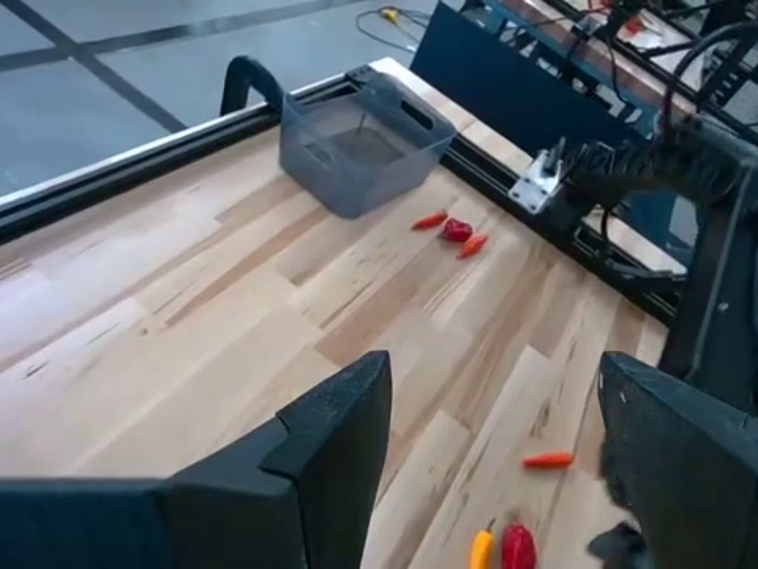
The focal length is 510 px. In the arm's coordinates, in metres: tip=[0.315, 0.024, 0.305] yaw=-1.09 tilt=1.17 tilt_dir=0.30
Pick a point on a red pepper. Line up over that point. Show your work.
Red pepper: pixel (517, 538)
Spot straight below the gripper: below the picture
Error right in the picture ≈ 0.179 m
Error up in the picture ≈ 0.087 m
Picture right, in the arm's axes = (cos(yaw), sin(yaw)) = (cos(-1.09), sin(-1.09)) = (0.462, -0.887)
Picture up, in the arm's axes = (-sin(yaw), cos(yaw)) = (0.887, 0.462)
Move = error right × picture right + error up × picture up = 0.179 × (0.462, -0.887) + 0.087 × (0.887, 0.462) = (0.160, -0.119) m
Goal = tip + move = (0.315, 0.024) + (0.160, -0.119) = (0.475, -0.095) m
Distance to move = √(0.160² + (-0.119)²) = 0.199 m
Lined up already (within 0.02 m)? 0.199 ≥ 0.02, so no
